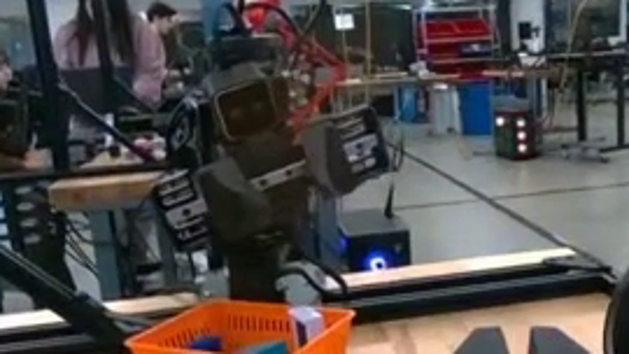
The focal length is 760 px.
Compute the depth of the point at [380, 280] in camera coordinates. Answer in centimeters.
Approx. 88.8 cm

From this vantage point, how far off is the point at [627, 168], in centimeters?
Approx. 545.8 cm

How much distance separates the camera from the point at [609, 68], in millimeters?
Approx. 5775 mm

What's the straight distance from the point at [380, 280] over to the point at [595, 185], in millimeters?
Approx. 4588 mm

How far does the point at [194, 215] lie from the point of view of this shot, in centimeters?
Approx. 63.8 cm

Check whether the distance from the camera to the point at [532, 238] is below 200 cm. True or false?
False

